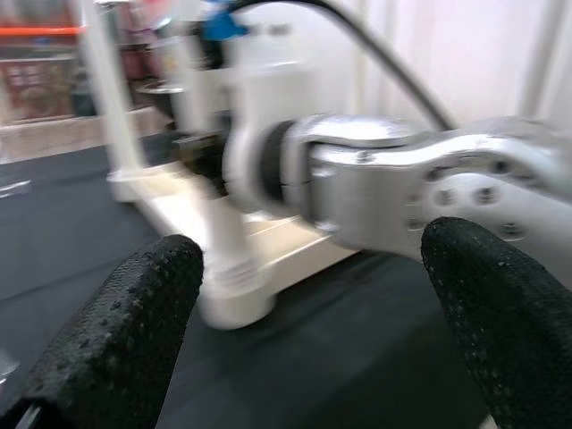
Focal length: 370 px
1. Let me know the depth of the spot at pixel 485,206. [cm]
12.0 centimetres
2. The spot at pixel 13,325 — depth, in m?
0.298 metres
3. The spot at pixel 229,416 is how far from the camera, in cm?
21.5 centimetres
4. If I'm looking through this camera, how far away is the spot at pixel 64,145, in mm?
1077 millimetres
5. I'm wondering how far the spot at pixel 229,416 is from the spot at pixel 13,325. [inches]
8.3 inches
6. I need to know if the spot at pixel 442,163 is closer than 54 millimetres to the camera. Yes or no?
No
